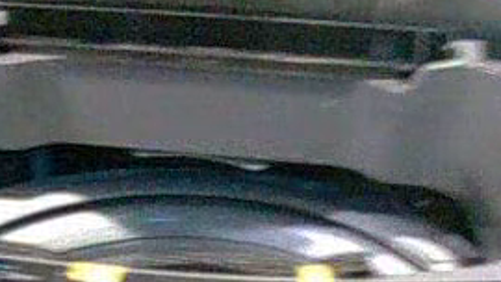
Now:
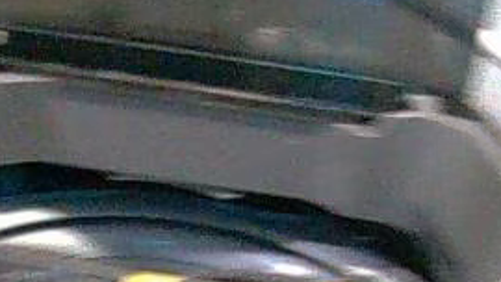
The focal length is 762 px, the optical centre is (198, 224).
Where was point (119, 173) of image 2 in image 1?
[142, 150]
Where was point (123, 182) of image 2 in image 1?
[150, 159]
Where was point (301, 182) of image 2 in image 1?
[336, 148]
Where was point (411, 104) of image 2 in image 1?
[455, 52]
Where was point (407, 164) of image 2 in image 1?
[450, 120]
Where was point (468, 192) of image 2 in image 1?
out of view
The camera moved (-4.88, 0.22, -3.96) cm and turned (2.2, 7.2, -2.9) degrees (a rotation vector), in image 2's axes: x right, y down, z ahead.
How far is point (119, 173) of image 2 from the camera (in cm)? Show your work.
Match in image 1: (142, 150)
Lens distortion: small
Corrected for the turn = (142, 150) rotated by (-2.2, -7.2, 2.9) degrees = (48, 173)
Parallax in x = 48 - 119 = -71 px
Pixels from centre = 48 - 198 = -150 px
Depth = (focal length * move right - pixels from centre * move ahead) / parallax = (762 * (-4.88) - (-150) * (-3.96)) / (-71) = (-3718.56 - 594) / (-71) = -4312.56 / (-71) = 60.7 cm
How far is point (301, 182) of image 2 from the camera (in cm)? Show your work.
Match in image 1: (336, 148)
Lens distortion: small
Corrected for the turn = (336, 148) rotated by (-2.2, -7.2, 2.9) degrees = (241, 183)
Parallax in x = 241 - 301 = -60 px
Pixels from centre = 241 - 198 = 43 px
Depth = (focal length * move right - pixels from centre * move ahead) / parallax = (762 * (-4.88) - 43 * (-3.96)) / (-60) = (-3718.56 - (-170.28)) / (-60) = -3548.28 / (-60) = 59.1 cm
